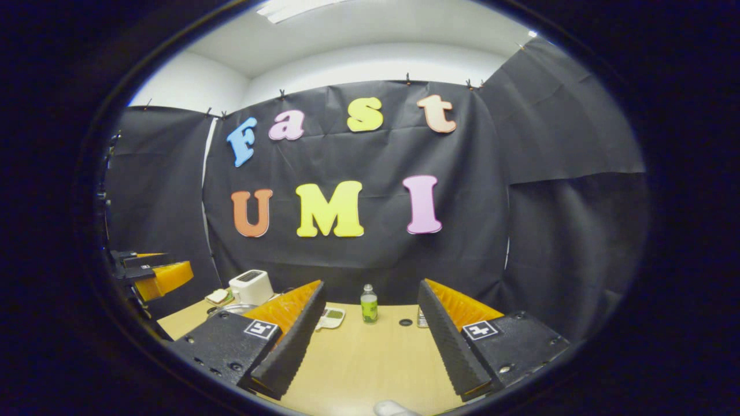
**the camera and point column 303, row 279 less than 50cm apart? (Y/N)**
N

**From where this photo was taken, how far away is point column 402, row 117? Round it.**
Roughly 87cm

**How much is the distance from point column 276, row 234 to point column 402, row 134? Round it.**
Roughly 91cm

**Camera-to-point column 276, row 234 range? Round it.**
Roughly 93cm

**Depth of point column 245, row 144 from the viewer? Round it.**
Roughly 95cm

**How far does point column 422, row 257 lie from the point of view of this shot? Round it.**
Roughly 86cm

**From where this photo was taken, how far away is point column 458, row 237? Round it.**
Roughly 84cm

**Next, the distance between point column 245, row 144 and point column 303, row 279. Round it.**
Roughly 104cm

